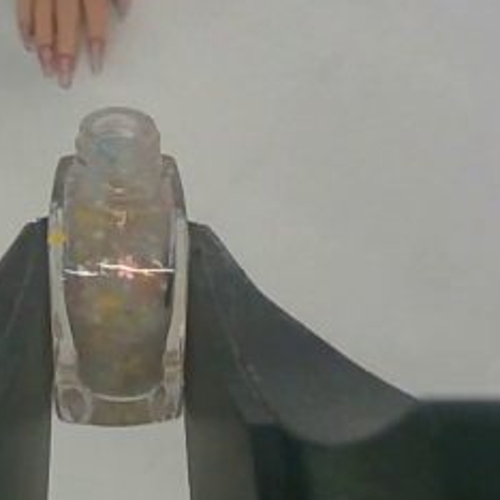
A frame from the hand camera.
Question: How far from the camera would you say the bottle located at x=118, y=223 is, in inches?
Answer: That's 4.7 inches.

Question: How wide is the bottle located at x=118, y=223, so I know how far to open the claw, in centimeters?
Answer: 1.8 centimeters, roughly.

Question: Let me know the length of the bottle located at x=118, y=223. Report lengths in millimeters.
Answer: around 47 millimeters

